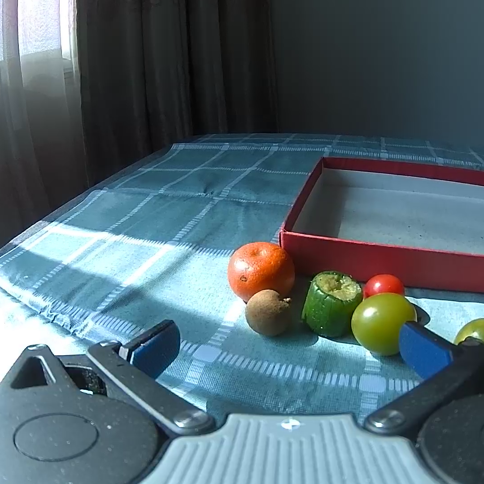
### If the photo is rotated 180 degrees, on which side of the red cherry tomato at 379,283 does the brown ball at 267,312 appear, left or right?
right

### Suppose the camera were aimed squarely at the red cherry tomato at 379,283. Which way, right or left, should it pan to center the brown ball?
left

